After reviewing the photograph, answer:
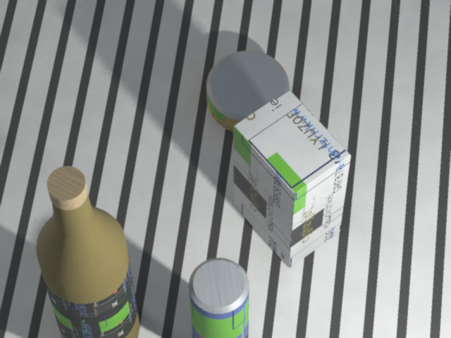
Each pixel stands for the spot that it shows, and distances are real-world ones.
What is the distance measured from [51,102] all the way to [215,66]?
0.578 feet

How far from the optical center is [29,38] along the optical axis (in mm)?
1508

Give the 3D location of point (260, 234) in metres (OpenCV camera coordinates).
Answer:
(0.035, 0.065, 1.394)

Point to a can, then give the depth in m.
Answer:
(243,86), 1.436 m

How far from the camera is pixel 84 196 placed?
109.2cm

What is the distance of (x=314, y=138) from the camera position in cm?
126.2

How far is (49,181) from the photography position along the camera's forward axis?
1086 mm

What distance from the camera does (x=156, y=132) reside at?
4.763 feet

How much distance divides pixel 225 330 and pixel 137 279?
15.2cm

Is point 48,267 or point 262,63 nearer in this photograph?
point 48,267

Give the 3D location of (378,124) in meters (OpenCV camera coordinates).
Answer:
(0.159, -0.046, 1.454)

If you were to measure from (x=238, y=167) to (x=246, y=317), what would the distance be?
148 mm

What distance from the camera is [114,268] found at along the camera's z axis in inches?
46.20

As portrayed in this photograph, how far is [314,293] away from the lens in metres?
1.365

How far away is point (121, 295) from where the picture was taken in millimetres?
1225

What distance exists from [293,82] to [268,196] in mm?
214

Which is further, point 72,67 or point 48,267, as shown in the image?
point 72,67

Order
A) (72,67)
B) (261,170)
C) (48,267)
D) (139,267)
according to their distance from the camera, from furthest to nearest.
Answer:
(72,67) > (139,267) > (261,170) > (48,267)
